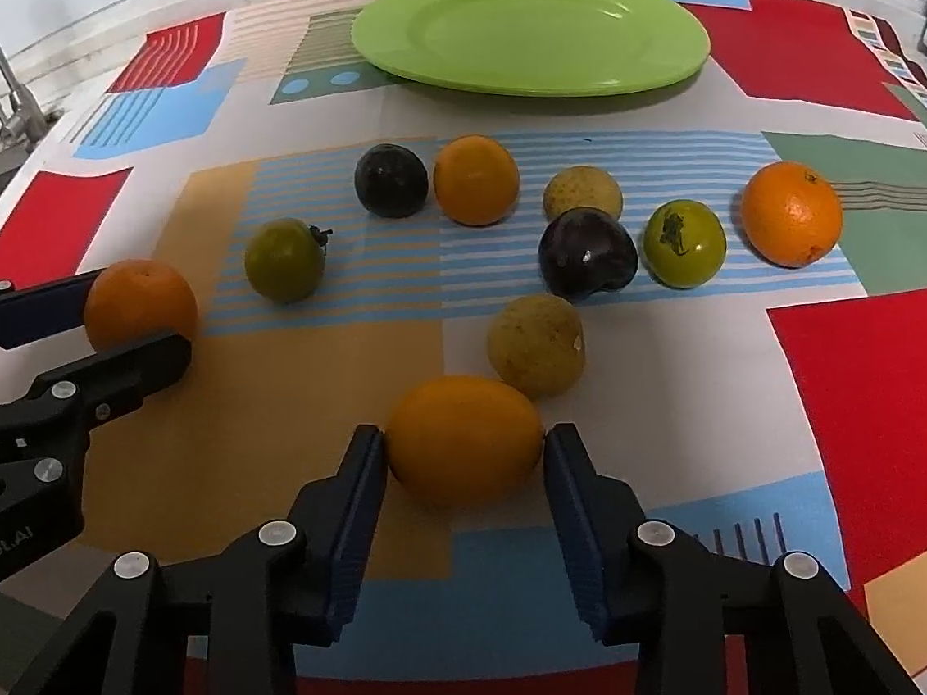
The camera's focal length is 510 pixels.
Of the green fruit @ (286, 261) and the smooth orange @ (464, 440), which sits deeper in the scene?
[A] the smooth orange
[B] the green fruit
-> [B]
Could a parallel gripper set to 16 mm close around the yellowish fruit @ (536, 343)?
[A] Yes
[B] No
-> [B]
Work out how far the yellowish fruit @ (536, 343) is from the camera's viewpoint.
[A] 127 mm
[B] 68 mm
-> [A]
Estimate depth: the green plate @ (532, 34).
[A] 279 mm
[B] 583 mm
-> [A]
